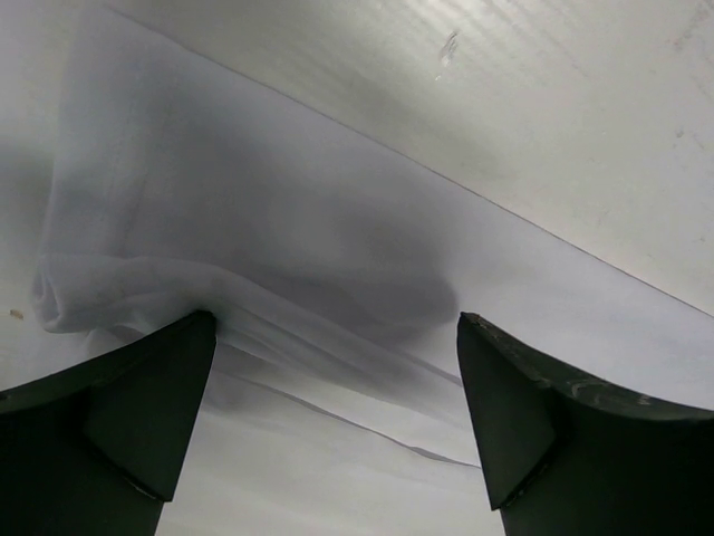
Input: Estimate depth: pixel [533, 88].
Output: 115 mm
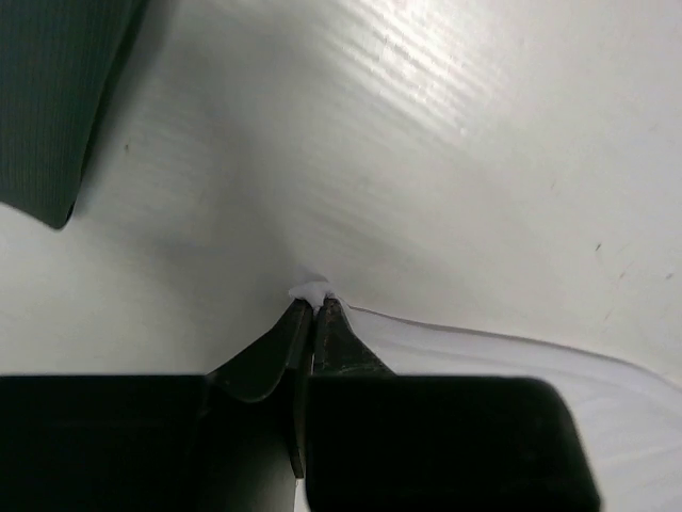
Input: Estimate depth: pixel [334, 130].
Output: 123 mm
